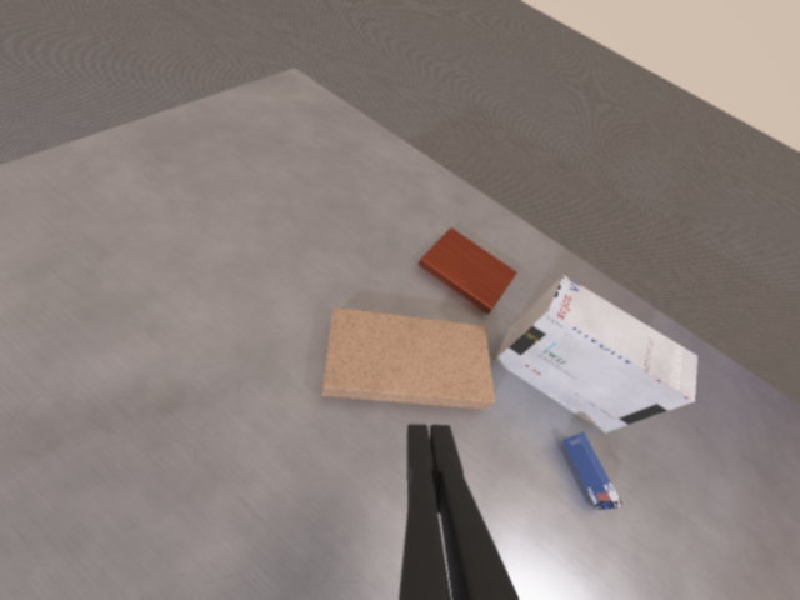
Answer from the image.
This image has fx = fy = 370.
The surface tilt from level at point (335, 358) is 0 deg.
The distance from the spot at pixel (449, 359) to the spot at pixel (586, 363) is 4.2 inches.
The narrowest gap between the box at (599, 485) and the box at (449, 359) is 2.8 inches.
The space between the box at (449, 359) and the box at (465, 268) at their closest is 1.2 inches.
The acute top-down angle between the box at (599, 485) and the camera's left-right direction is 72 deg.
